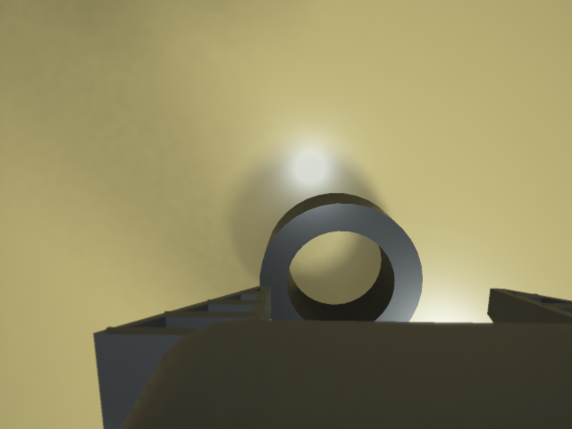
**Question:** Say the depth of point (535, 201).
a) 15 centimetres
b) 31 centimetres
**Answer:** b) 31 centimetres

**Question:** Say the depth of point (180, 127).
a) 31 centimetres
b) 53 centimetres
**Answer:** a) 31 centimetres

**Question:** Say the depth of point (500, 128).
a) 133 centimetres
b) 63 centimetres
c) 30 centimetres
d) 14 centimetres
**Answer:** c) 30 centimetres

